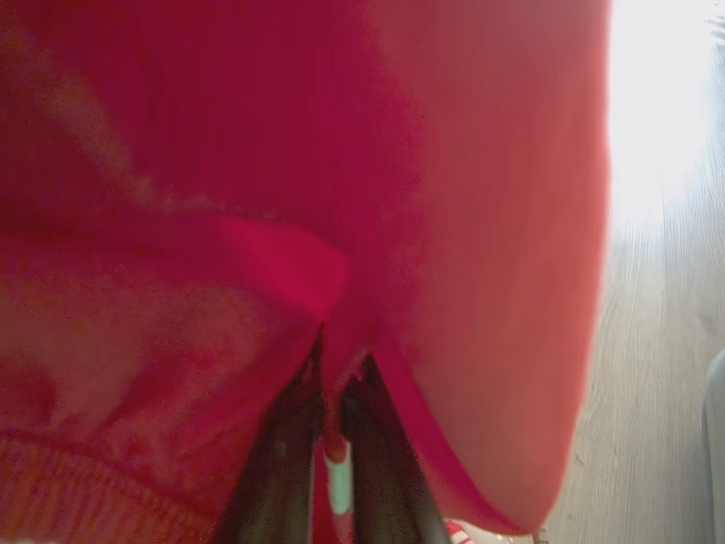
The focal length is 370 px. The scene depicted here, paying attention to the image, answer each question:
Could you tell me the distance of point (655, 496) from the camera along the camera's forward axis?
44.9cm

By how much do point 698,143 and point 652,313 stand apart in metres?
0.664

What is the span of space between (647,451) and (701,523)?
8.4cm

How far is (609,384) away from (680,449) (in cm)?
10.3

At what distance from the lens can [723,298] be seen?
0.641m

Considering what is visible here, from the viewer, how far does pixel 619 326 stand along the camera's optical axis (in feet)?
2.066

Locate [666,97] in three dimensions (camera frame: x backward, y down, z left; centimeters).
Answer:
(-123.9, -55.2, -95.8)

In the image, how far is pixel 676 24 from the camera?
173.9 centimetres

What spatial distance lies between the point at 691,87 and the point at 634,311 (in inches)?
43.16

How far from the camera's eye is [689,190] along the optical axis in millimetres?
868

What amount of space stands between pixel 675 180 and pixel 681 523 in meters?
0.770

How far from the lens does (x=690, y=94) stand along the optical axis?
122.8 cm

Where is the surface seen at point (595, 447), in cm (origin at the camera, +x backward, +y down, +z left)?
(-49.7, 22.3, -29.4)

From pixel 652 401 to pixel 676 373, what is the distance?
0.212 feet

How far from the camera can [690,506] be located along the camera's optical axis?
0.436 m

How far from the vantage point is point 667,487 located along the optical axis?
1.490 feet

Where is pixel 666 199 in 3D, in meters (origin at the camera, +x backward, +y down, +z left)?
(-0.853, -0.155, -0.653)

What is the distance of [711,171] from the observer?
911mm
